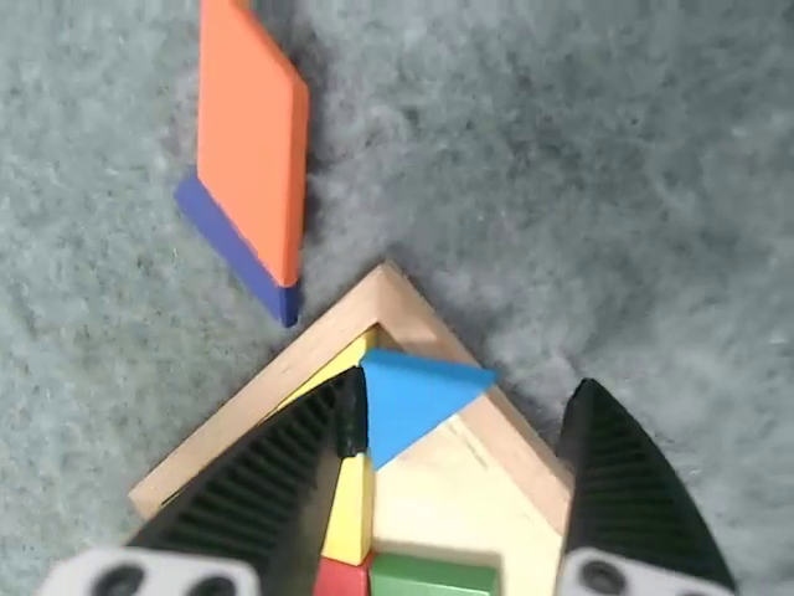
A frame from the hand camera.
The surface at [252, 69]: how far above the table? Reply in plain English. Its height is 1.8 centimetres.
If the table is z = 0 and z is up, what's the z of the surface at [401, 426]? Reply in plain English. Its height is 1.9 centimetres.
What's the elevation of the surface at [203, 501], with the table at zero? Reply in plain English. It's 8.1 centimetres up.
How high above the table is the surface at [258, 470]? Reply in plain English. It's 7.1 centimetres up.
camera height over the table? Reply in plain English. The camera is at 14.0 centimetres.
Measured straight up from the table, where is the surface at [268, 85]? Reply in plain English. Its height is 1.9 centimetres.
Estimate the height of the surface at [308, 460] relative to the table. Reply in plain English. It's 6.4 centimetres up.
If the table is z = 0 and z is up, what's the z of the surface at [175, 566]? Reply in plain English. It's 9.3 centimetres up.
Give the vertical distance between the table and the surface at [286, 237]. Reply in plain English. It's 1.6 centimetres up.
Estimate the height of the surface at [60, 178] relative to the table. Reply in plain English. Its height is 0.0 centimetres.
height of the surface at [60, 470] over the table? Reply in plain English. Its height is 0.0 centimetres.
